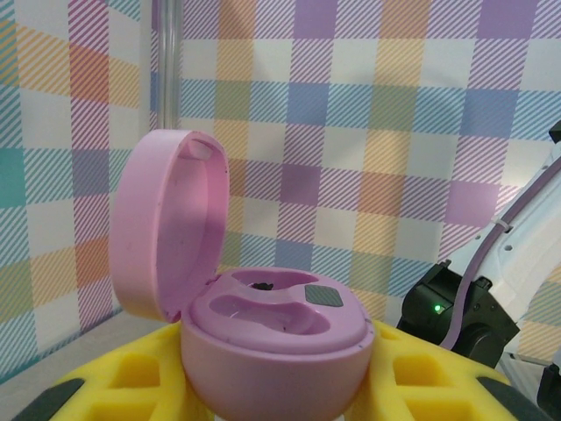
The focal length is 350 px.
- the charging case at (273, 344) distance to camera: 0.061 m
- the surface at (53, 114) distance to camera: 0.559 m
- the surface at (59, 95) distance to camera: 0.565 m
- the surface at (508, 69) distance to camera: 0.627 m
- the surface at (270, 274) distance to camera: 0.099 m
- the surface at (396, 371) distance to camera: 0.071 m
